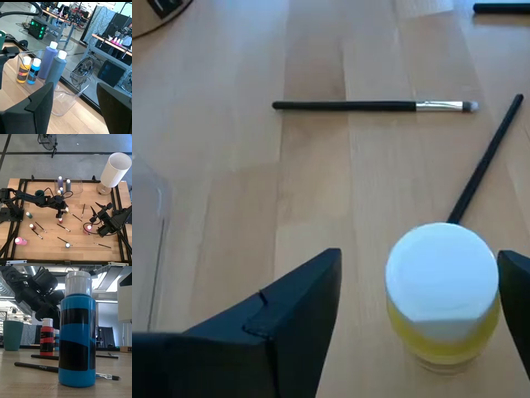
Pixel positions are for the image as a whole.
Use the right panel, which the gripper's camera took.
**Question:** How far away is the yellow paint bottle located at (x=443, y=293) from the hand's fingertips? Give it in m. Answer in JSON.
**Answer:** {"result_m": 0.026}

